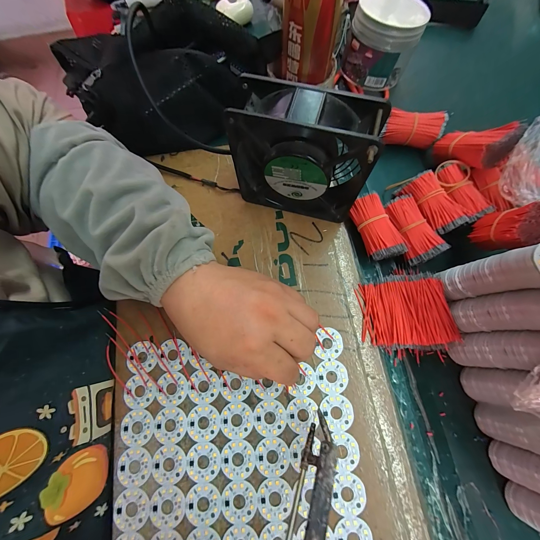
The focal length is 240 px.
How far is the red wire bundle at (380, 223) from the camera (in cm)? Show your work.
Edges: (362, 196), (390, 257)
Physical size ≈ 7.1 cm
Size in pixels = √((390 - 362)² + (257 - 196)²) = 67 px
Depth = focal length × physical size / size in pixels = 240 × 7.1 / 67 = 25.4 cm
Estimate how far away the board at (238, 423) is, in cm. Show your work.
Edges: (236, 402), (236, 439)
Physical size ≈ 3.3 cm
Size in pixels = 439 - 402 = 37 px
Depth = focal length × physical size / size in pixels = 240 × 3.3 / 37 = 21.4 cm
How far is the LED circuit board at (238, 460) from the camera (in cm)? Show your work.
Edges: (237, 439), (237, 480)
Physical size ≈ 3.6 cm
Size in pixels = 480 - 439 = 41 px
Depth = focal length × physical size / size in pixels = 240 × 3.6 / 41 = 21.1 cm
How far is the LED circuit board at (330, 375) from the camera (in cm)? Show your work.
Edges: (332, 360), (332, 394)
Physical size ≈ 3.3 cm
Size in pixels = 394 - 360 = 34 px
Depth = focal length × physical size / size in pixels = 240 × 3.3 / 34 = 23.3 cm
